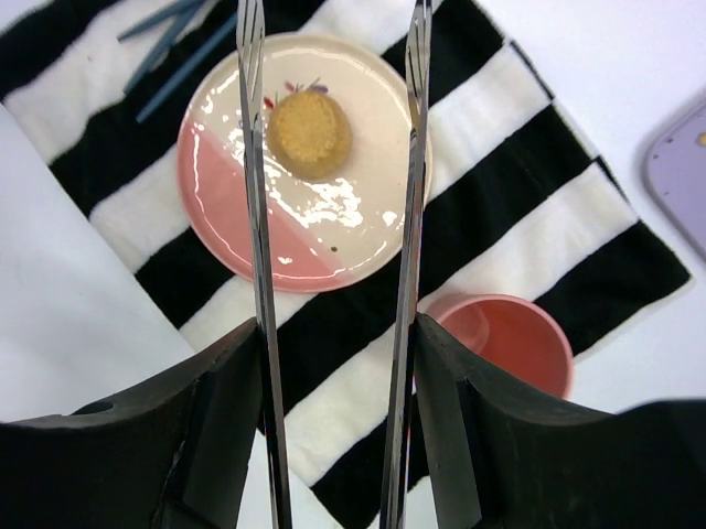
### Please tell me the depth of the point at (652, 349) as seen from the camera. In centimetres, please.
36.6 centimetres

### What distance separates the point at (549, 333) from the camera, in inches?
9.8 inches

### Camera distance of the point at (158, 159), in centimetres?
37.1 centimetres

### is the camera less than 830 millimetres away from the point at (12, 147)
yes

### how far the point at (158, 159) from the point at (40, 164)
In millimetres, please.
111 millimetres

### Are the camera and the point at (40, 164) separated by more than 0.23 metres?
yes

